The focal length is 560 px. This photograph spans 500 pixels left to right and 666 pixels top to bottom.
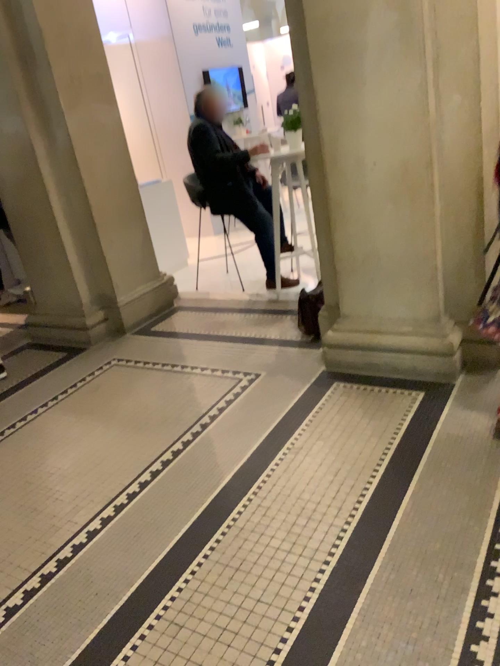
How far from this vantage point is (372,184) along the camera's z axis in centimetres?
273

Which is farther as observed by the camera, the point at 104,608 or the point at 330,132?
the point at 330,132

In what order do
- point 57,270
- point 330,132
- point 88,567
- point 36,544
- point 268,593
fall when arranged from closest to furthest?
1. point 268,593
2. point 88,567
3. point 36,544
4. point 330,132
5. point 57,270

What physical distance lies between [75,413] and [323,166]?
195cm

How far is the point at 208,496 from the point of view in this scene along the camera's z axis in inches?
91.4

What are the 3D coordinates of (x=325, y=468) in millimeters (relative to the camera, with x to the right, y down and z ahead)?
(316, 583, 2363)

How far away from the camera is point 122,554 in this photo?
2.10m

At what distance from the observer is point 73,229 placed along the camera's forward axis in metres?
4.11

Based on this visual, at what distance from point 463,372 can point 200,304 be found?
2.36 meters

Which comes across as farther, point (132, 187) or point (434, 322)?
point (132, 187)

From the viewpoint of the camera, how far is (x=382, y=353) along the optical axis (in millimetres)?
2980

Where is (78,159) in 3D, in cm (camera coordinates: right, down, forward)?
(-123, -123, 397)

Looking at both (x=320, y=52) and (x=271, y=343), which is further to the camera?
(x=271, y=343)

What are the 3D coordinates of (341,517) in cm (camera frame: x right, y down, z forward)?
(34, 70, 208)

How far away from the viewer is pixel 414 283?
2.84m

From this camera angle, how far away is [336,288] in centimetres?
307

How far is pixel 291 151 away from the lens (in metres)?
4.03

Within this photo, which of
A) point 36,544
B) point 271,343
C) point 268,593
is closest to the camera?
point 268,593

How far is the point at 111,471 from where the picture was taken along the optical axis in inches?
103

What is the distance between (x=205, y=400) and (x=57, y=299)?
6.06 ft

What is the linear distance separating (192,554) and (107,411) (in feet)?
4.46

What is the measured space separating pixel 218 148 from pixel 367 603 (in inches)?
138

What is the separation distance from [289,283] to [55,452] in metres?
2.31
